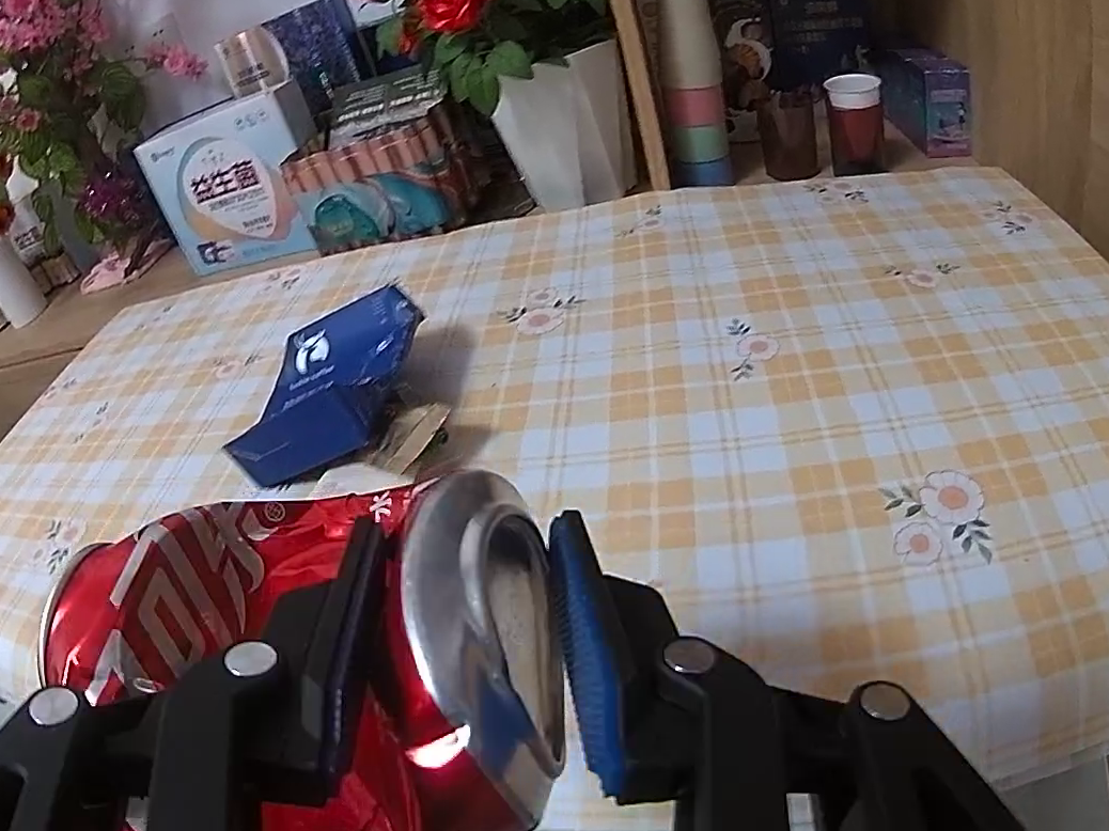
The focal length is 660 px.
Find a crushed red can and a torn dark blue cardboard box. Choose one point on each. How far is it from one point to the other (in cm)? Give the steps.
Crushed red can: at (456, 752), depth ≈ 8.1 cm
Torn dark blue cardboard box: at (332, 390), depth ≈ 40.1 cm
Difference across the image ≈ 9.2 cm
Depth difference = 40.1 - 8.1 = 32.0 cm
Distance = sqrt(difference across the image^2 + depth difference^2) = sqrt(9.2^2 + 32.0^2) = 33.3 cm
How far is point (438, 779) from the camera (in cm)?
8.1
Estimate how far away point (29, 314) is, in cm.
120.5
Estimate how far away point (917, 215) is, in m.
0.496
